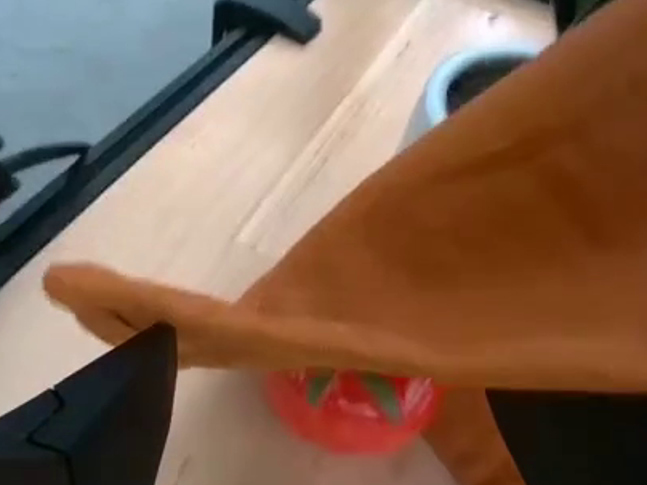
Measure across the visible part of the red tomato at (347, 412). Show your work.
Actual span ~ 4.6 cm
Opposite edges: (275, 410), (433, 415)
Span in the image = sqrt((433 - 275)**2 + (415 - 410)**2) = 158 px
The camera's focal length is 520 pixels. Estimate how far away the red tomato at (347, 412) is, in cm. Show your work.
Depth = focal length * actual span / span in the image = 520 * 4.6 / 158 = 15.1 cm
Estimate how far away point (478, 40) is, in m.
0.34
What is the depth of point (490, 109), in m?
0.09
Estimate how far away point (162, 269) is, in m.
0.20
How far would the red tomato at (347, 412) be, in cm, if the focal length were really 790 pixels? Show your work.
Depth = focal length * actual span / span in the image = 790 * 4.6 / 158 = 23.0 cm
